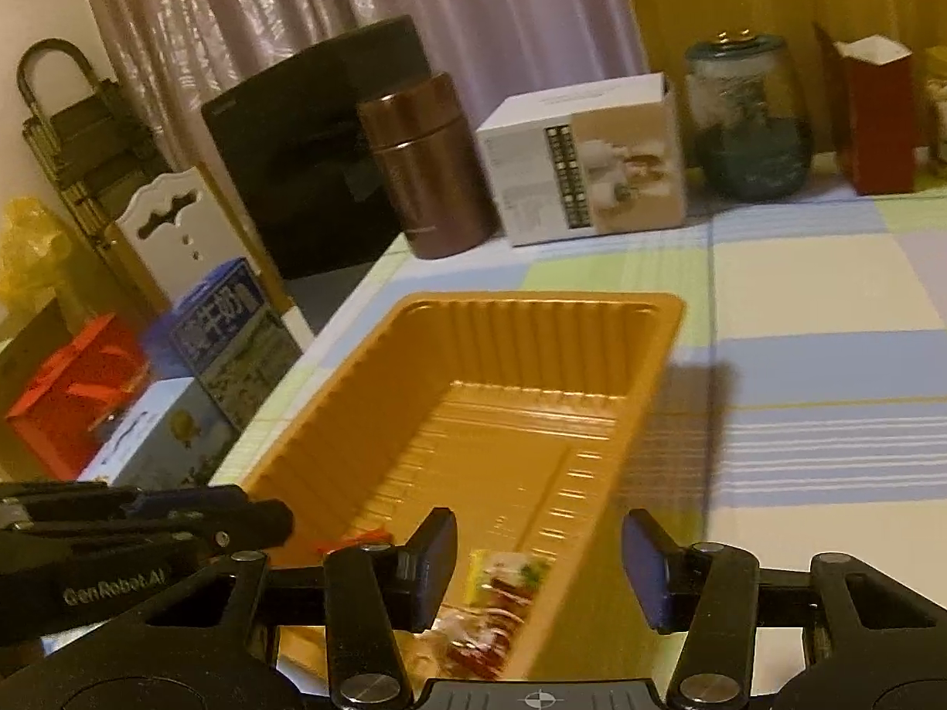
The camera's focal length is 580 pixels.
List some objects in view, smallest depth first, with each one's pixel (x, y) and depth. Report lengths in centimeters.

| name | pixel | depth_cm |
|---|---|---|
| small wrapped candy | [503, 587] | 27.1 |
| yellow plastic bin | [520, 416] | 39.1 |
| dark red box | [870, 83] | 41.5 |
| glass jar | [754, 140] | 49.3 |
| white cardboard box | [604, 157] | 51.3 |
| brown metal canister | [419, 135] | 55.7 |
| blue milk carton box | [175, 435] | 73.3 |
| black monitor | [289, 137] | 80.6 |
| blue milk carton box | [225, 334] | 84.9 |
| white chair | [178, 226] | 122.0 |

